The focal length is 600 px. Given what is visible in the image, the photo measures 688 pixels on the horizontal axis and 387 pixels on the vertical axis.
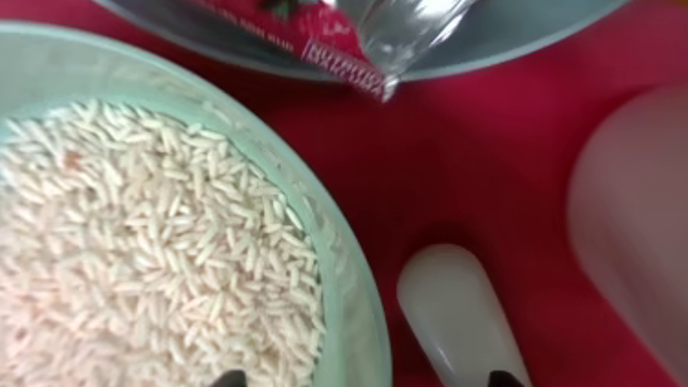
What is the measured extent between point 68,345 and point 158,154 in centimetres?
4.9

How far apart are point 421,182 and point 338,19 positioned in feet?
0.203

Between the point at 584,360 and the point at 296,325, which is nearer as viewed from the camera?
the point at 296,325

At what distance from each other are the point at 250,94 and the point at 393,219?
0.147ft

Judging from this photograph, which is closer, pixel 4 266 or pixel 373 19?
pixel 373 19

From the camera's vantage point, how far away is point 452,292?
0.465 feet

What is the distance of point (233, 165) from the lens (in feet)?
0.436

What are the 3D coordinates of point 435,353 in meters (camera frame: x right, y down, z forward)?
(0.023, 0.039, 0.146)

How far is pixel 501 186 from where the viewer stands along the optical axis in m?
0.144

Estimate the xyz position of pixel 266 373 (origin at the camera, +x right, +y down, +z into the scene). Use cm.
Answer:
(-1.7, 4.1, 13.5)

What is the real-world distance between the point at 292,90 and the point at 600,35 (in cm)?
7.4

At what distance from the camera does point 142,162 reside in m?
0.131

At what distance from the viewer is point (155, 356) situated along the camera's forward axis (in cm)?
13.6

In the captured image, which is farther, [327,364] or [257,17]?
[327,364]

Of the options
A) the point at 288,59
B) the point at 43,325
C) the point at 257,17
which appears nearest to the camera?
the point at 257,17

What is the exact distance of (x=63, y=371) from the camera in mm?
139

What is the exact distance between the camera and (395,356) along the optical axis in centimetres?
15.1

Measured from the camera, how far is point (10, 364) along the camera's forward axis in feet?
0.457

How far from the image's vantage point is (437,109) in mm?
140

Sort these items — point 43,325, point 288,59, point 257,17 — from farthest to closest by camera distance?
point 43,325 → point 288,59 → point 257,17

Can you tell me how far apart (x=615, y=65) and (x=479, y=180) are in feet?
0.139

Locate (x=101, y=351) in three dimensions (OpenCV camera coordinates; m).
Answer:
(-0.055, 0.036, 0.138)

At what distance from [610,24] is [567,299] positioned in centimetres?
6.9
